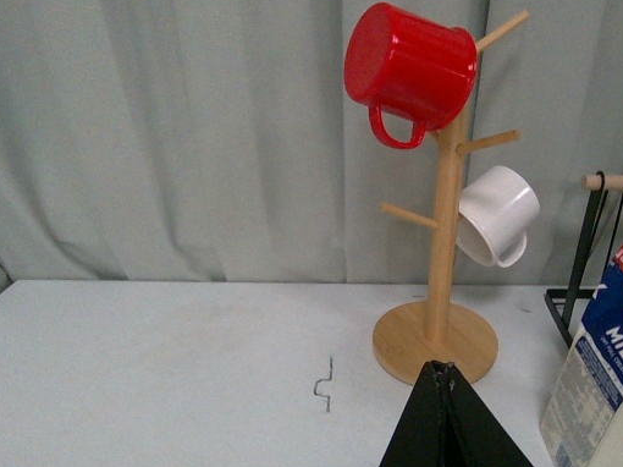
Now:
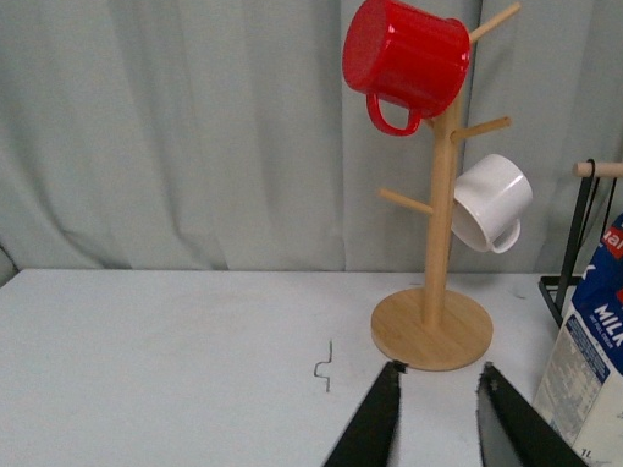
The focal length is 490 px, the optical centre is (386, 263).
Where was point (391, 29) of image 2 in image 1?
[395, 40]
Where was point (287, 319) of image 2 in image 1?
[287, 334]
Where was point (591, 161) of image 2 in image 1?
[601, 174]
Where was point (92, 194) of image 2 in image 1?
[86, 205]
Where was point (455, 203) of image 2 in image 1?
[459, 217]
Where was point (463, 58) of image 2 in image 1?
[470, 68]
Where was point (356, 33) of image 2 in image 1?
[358, 43]
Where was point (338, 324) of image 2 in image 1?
[339, 339]
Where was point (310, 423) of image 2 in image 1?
[310, 445]
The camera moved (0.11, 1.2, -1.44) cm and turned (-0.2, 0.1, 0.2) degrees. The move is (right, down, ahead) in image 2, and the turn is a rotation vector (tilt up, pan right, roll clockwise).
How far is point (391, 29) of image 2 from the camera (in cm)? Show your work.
Match in image 1: (395, 40)
Lens distortion: small
Corrected for the turn = (395, 40) rotated by (0.2, -0.1, -0.2) degrees = (393, 38)
Parallax in y = 38 - 29 = 9 px, too small to triangulate
Depth: about 30.7 cm
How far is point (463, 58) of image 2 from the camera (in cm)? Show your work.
Match in image 1: (470, 68)
Lens distortion: small
Corrected for the turn = (470, 68) rotated by (0.2, -0.1, -0.2) degrees = (469, 66)
Parallax in y = 66 - 58 = 8 px, too small to triangulate
Depth: about 33.4 cm
